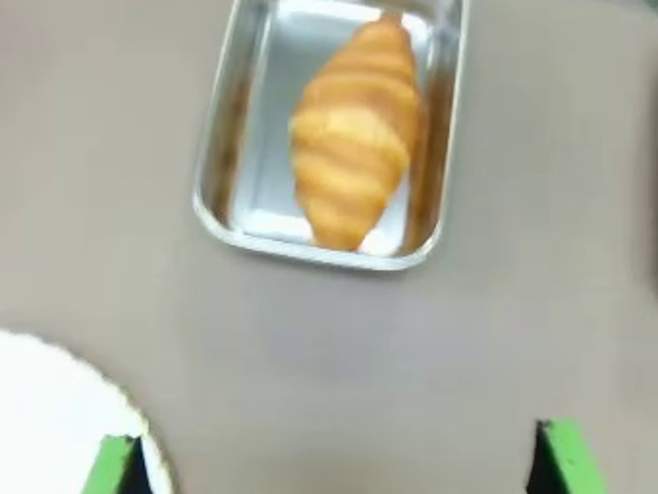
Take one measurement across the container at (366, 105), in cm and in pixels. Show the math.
True span ≈ 12.8 cm
Endpoints: (216, 81), (454, 120)
Span in pixels = √((454 − 216)² + (120 − 81)²) = 241 px
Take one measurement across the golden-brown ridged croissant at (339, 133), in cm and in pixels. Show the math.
True span ≈ 6.9 cm
Endpoints: (290, 133), (417, 133)
Span in pixels = 417 − 290 = 127 px
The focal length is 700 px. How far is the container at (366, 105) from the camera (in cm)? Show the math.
Distance from the camera = focal length × true span / span in pixels = 700 × 12.8 / 241 = 37.2 cm
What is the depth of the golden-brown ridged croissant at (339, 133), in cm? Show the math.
Distance from the camera = focal length × true span / span in pixels = 700 × 6.9 / 127 = 38.0 cm
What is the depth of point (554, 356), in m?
0.381
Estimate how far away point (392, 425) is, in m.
0.374
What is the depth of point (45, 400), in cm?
36.3
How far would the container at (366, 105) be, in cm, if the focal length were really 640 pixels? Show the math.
Distance from the camera = focal length × true span / span in pixels = 640 × 12.8 / 241 = 34.0 cm
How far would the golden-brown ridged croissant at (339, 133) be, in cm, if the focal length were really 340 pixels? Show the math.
Distance from the camera = focal length × true span / span in pixels = 340 × 6.9 / 127 = 18.5 cm
